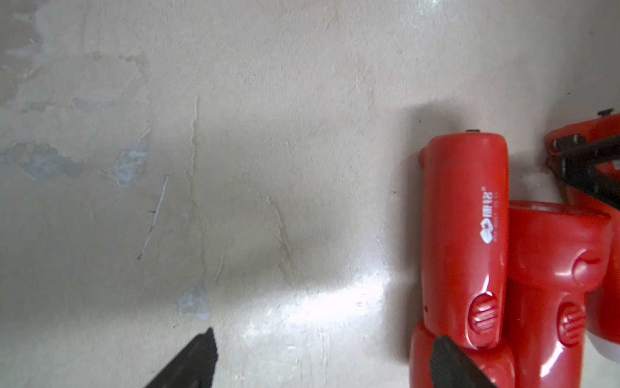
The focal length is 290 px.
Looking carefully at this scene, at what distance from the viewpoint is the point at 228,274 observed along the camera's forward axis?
14.8 cm

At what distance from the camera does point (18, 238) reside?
141mm

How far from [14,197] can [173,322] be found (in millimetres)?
89

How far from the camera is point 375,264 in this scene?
5.99 inches

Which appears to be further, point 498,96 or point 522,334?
point 498,96

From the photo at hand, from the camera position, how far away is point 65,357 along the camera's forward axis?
0.478ft

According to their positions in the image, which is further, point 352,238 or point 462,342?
point 352,238

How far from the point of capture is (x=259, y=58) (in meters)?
0.142

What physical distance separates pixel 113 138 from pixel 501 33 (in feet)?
0.662

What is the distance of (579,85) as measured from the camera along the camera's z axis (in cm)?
15.3

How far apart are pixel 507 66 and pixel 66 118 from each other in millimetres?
220

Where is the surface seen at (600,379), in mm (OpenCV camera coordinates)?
(175, 104, 166)

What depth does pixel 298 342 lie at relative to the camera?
0.152 meters

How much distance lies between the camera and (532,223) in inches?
4.80

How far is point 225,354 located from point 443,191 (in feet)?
0.425

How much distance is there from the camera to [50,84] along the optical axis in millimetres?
138

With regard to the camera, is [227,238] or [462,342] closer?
[462,342]

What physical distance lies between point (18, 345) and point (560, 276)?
24.6 centimetres

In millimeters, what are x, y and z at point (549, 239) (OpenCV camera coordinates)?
(103, 18, 119)

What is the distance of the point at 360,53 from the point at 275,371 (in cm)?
15.8

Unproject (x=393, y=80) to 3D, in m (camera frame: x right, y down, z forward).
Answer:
(0.043, -0.055, 0.146)
